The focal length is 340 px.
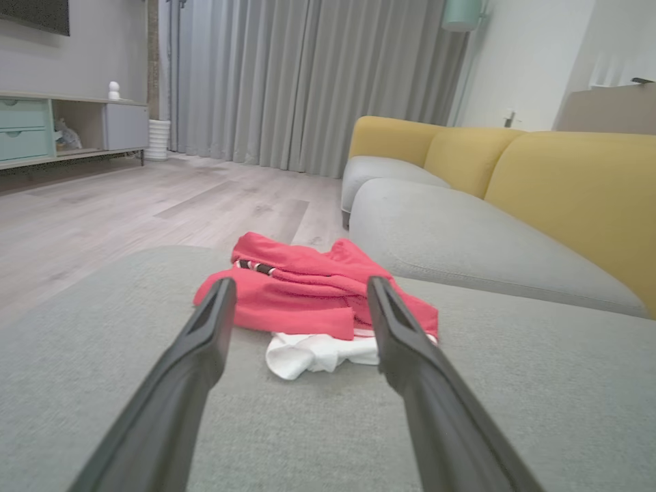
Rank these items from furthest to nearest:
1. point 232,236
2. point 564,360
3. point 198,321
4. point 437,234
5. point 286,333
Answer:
point 232,236, point 437,234, point 564,360, point 286,333, point 198,321

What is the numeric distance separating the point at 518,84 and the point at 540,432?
8.107 feet

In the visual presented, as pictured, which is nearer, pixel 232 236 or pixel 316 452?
pixel 316 452

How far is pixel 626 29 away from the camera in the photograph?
158.0 centimetres

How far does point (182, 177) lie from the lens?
2.510 m

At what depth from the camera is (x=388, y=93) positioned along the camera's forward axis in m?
3.455

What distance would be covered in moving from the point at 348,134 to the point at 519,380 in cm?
353.1

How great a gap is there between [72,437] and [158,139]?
3216 mm

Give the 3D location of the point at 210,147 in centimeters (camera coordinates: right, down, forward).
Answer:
(-129.1, -108.4, 363.4)

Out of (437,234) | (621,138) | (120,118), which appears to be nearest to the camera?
(437,234)

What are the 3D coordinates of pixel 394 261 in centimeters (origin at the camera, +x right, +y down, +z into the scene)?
(13.4, 3.2, 69.2)

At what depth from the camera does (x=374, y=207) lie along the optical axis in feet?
3.591

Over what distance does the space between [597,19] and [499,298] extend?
185.3 centimetres

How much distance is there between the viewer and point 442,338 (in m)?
0.333

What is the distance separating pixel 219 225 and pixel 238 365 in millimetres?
1500

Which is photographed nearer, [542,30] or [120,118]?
[542,30]

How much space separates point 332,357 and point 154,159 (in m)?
3.300

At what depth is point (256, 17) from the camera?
10.667 feet

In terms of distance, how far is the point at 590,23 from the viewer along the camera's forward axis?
1589 mm

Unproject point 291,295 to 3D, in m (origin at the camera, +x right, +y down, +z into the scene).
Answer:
(-0.034, 0.046, 0.310)

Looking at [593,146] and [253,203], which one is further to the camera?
[253,203]

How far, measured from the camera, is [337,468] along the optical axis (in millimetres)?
193

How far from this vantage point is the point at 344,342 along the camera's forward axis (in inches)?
10.65
